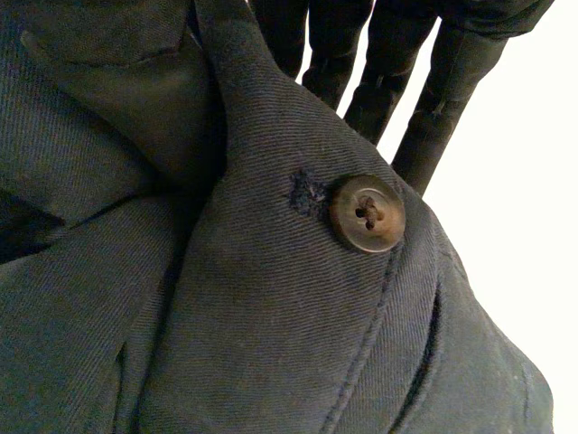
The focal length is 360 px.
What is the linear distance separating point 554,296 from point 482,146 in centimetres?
28.5

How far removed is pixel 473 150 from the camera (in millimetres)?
616

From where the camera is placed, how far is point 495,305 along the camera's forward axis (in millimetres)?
651

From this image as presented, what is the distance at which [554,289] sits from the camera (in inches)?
23.76

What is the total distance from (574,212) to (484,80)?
26.0cm

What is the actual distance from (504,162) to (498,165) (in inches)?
0.40

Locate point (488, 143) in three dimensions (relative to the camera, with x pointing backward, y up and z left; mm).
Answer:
(-604, 121, -346)

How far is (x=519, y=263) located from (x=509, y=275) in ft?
0.089

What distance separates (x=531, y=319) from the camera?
0.629 m

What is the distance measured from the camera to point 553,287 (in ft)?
1.983

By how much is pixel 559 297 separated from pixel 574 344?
0.088 meters

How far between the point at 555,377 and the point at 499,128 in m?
0.454

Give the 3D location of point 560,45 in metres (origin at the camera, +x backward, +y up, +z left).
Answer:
(-0.535, 0.256, -0.417)

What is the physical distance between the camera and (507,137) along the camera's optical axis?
589 mm

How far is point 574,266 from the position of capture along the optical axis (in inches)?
23.01

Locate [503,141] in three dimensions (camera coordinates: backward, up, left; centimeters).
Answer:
(-59.3, 12.2, -36.6)

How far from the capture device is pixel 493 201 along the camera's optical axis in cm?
61.8

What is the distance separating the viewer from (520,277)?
62.3 centimetres
